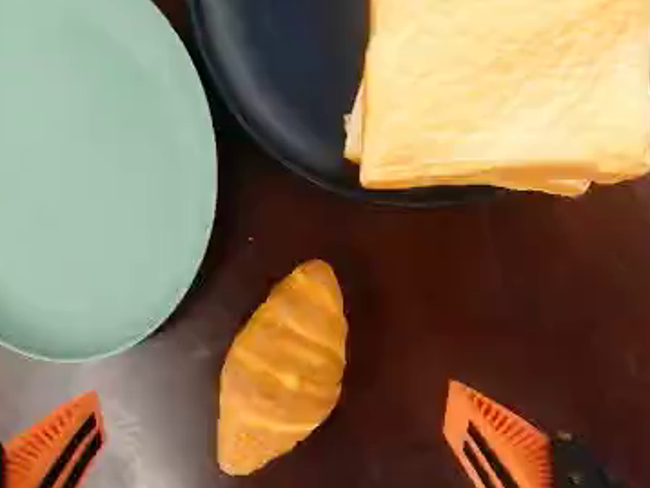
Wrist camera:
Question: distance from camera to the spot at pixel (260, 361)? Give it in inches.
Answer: around 8.9 inches

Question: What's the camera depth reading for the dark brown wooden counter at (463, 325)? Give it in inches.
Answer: around 9.7 inches

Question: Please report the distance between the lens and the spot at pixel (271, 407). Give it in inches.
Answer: around 8.8 inches

